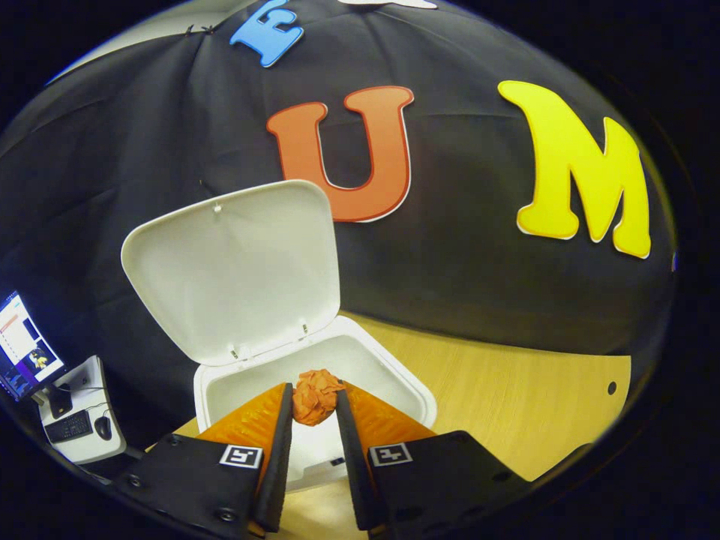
Can you tell how far the orange crumpled paper ball seen at (x=315, y=396) is from the camera, in centimeters? Answer in a sentence.
The camera is 11.7cm from the orange crumpled paper ball seen at (x=315, y=396).
Can you tell how far pixel (x=274, y=448) is from the camera, in centimeters? Answer in a sentence.
The camera is 6.5cm from pixel (x=274, y=448).
Can you tell how far pixel (x=311, y=207) is from the camera, in centimeters? Answer in a sentence.
The camera is 20.9cm from pixel (x=311, y=207).
Can you tell how far pixel (x=153, y=250) is from the camera, in centimeters? Answer in a sentence.
The camera is 13.4cm from pixel (x=153, y=250).
Can you tell how far pixel (x=311, y=342) is from the camera, in centimeters? Answer in a sentence.
The camera is 26.7cm from pixel (x=311, y=342).
Can you tell how far pixel (x=232, y=223) is from the camera, in centimeters? Answer in a sentence.
The camera is 17.1cm from pixel (x=232, y=223).
i need the depth for pixel (x=475, y=336)
Report lengths in centimeters. Tell me briefly.
Around 50.7cm.
